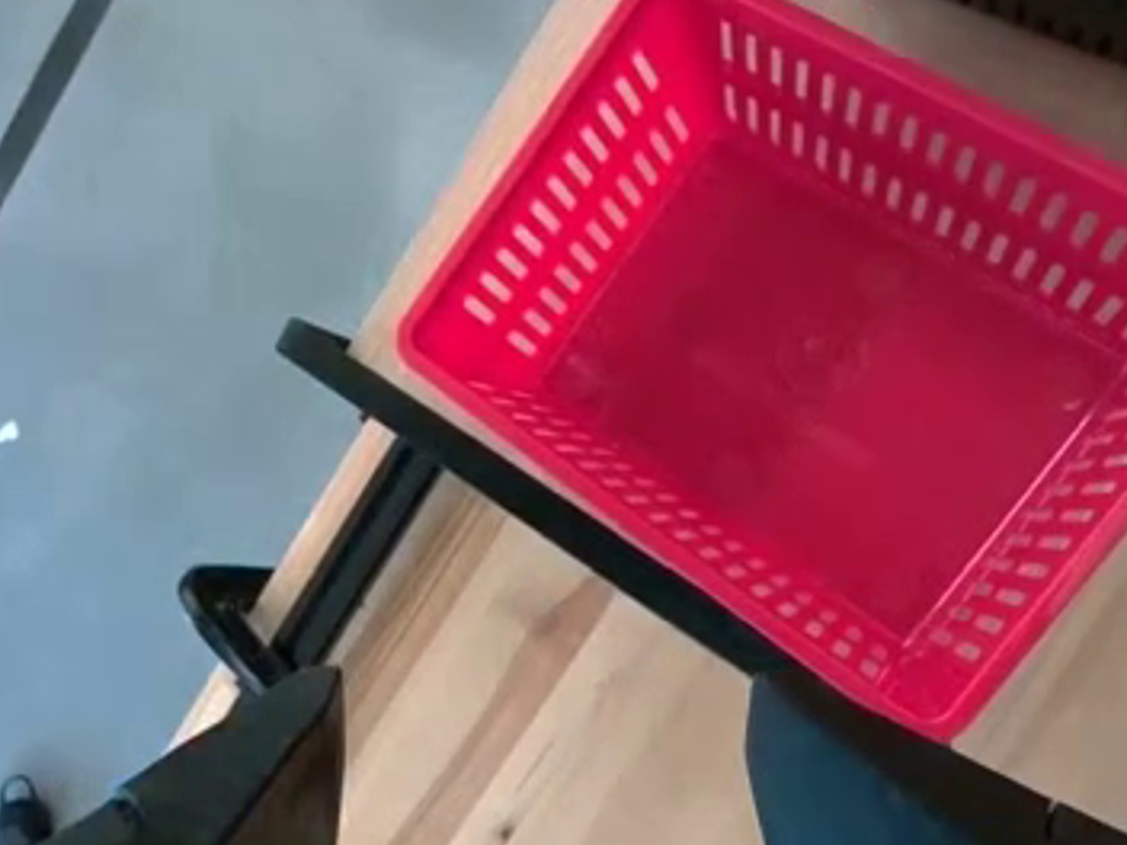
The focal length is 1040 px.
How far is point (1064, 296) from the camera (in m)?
0.24
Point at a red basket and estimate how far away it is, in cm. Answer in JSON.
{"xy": [846, 337], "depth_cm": 26.9}
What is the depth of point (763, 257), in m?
0.28
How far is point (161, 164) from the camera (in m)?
1.63
